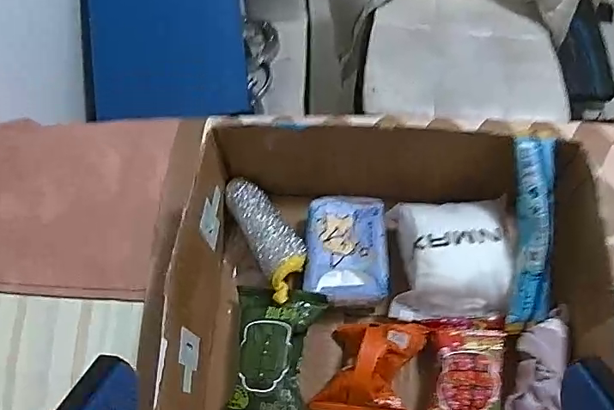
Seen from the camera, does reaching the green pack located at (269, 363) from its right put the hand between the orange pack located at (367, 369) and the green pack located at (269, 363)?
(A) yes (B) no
A
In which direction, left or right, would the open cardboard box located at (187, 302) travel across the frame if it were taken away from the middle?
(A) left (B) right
A
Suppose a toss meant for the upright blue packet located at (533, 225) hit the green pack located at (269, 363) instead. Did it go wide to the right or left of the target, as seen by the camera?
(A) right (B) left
B
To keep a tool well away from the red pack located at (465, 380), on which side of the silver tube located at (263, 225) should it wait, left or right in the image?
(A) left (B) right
A
